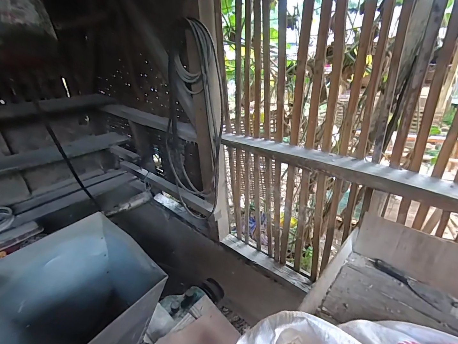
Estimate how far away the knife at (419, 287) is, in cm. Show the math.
Edges: (370, 261), (457, 306)
Physical span across the line of sight ≈ 28.7 cm
Span in pixels = sqrt((457 - 370)^2 + (306 - 261)^2) = 98 px
Focal length ≈ 250 px
Depth = focal length * physical span / span in pixels = 250 * 28.7 / 98 = 73.2 cm
